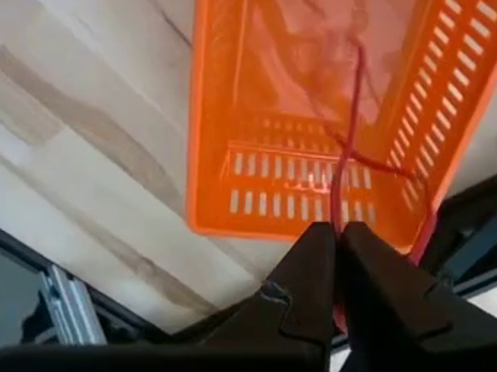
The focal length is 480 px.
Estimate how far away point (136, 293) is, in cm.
35.3
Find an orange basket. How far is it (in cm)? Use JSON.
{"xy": [477, 40], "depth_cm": 18.7}
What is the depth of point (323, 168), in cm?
26.6
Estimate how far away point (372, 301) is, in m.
0.08
